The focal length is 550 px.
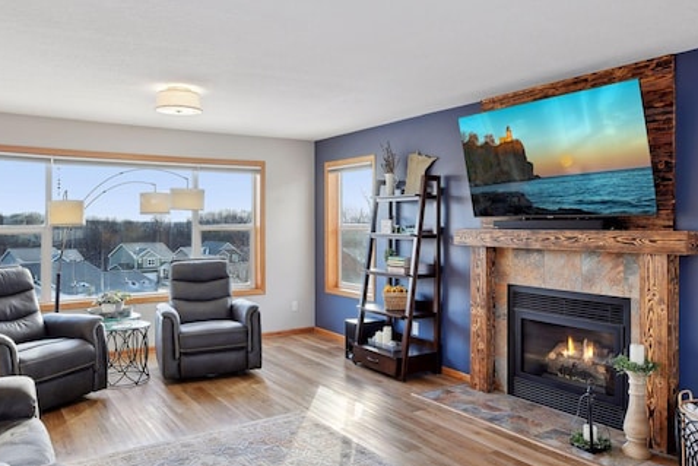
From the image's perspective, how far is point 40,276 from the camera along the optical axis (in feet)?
17.3

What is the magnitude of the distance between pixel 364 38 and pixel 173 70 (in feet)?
4.59

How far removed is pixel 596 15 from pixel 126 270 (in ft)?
16.0

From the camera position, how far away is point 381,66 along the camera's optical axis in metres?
3.62

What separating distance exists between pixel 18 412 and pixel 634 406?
3.36 metres

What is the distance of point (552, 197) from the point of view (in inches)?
155

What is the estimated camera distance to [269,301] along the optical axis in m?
6.55

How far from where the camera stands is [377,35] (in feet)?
9.93

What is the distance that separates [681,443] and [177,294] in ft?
13.3

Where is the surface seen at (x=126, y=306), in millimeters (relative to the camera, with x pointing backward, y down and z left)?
(-5431, 730, 2229)

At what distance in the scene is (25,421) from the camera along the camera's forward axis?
2.50 meters

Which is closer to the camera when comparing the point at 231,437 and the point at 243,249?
the point at 231,437

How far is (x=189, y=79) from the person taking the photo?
3891 millimetres

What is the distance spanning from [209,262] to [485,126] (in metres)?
2.89

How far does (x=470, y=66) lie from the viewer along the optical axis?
3.64 metres

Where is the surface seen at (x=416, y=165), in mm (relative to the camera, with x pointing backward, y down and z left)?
(-5198, -630, -633)

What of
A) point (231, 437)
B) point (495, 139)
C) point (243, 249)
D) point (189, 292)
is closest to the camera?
point (231, 437)

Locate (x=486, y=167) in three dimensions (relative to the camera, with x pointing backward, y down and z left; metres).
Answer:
(-4.33, -0.51, -1.07)

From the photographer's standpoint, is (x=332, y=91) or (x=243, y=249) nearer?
(x=332, y=91)

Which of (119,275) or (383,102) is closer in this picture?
(383,102)

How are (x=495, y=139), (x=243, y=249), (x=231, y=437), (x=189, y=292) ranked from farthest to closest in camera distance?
(x=243, y=249)
(x=189, y=292)
(x=495, y=139)
(x=231, y=437)

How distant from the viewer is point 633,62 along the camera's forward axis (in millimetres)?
3550

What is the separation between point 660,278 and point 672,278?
7 centimetres
